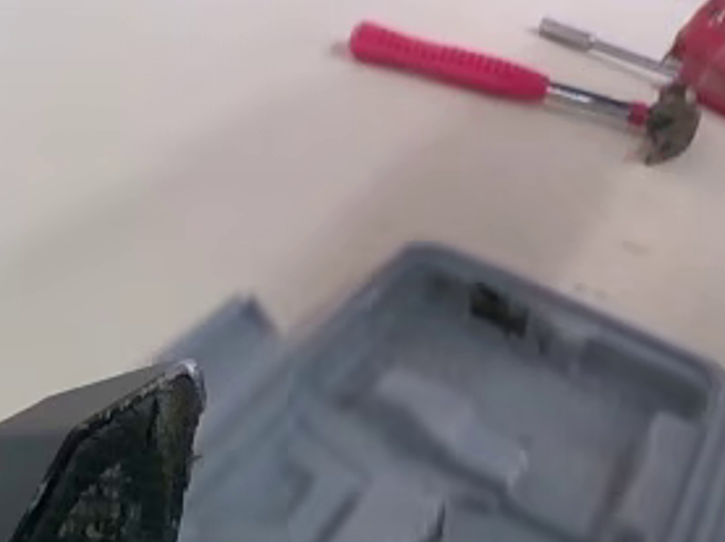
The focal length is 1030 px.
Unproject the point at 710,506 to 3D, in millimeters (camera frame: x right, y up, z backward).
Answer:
(92, -62, -261)

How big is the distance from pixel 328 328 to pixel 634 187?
194 mm

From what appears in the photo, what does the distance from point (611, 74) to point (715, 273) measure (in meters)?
0.183

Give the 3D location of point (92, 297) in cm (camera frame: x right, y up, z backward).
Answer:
(-8.0, -0.8, -32.0)

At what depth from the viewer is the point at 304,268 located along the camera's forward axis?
34.7 centimetres

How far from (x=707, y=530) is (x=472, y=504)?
0.197 feet

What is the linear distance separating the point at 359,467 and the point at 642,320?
0.138 m

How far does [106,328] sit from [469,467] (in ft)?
0.375

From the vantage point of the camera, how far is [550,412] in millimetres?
299

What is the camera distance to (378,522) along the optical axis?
25.2cm

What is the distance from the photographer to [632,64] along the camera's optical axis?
0.553 meters

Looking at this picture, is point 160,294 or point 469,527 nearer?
point 469,527

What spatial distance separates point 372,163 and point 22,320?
0.161m

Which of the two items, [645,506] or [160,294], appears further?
[160,294]

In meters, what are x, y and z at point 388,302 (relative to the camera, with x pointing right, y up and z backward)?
(0.009, -0.010, -0.329)

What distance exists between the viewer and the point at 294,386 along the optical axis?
28.5 cm

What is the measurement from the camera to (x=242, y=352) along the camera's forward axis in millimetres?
284

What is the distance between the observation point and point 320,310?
12.92 inches

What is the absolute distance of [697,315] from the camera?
0.364 metres

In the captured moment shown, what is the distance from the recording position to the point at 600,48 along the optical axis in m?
0.562
